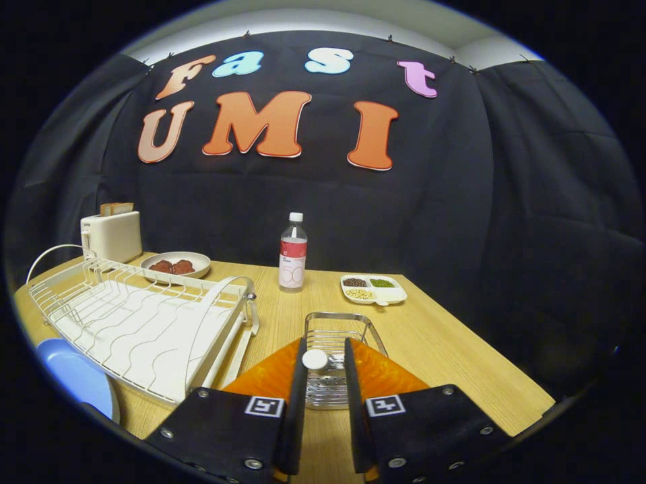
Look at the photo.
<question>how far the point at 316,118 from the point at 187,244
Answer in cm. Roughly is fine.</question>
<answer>66</answer>
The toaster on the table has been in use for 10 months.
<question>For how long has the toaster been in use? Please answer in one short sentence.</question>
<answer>The toaster has been in use for 10 months.</answer>
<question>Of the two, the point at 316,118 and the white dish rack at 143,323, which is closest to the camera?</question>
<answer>white dish rack at 143,323</answer>
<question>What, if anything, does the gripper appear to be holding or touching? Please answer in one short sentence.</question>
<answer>A small white round object appears between the gripper's fingers, although it is not clear whether they are touching it.</answer>
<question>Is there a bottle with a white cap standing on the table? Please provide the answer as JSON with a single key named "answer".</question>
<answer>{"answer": "yes"}</answer>
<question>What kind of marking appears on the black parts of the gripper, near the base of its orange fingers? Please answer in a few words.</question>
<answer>Black-and-white square fiducial markers</answer>
